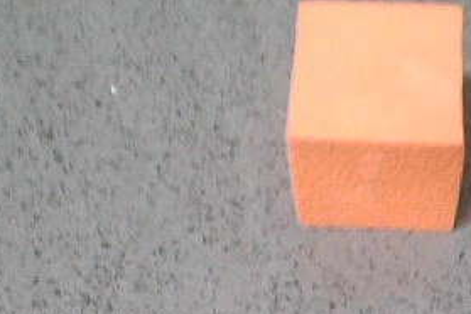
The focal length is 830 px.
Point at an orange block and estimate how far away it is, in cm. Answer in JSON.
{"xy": [373, 129], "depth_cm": 27.0}
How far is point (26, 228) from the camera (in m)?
0.32
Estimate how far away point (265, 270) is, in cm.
30.8
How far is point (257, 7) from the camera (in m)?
0.38
